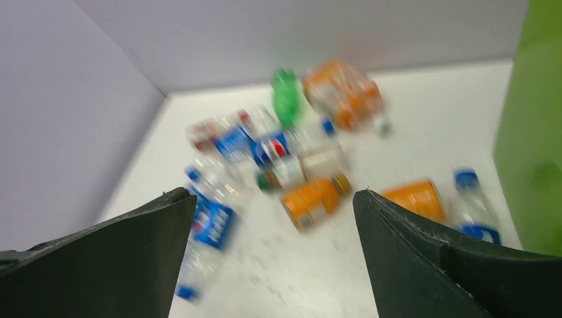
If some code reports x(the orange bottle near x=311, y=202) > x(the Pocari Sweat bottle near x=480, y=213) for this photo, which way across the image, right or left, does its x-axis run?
Left.
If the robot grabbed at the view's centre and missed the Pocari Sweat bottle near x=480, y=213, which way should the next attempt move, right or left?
Right.
